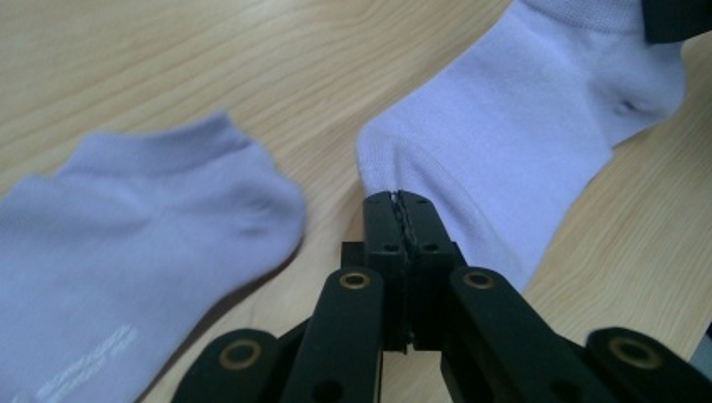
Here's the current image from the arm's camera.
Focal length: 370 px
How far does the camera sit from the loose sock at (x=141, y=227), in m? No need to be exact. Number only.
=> 0.14
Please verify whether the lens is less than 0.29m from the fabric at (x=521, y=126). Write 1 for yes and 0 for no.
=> 1
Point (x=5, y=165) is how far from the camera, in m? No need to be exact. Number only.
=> 0.14
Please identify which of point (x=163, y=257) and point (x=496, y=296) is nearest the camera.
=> point (x=496, y=296)
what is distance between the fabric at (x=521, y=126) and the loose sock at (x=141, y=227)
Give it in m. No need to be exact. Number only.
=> 0.17
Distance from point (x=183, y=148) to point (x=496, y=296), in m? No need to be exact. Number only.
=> 0.13
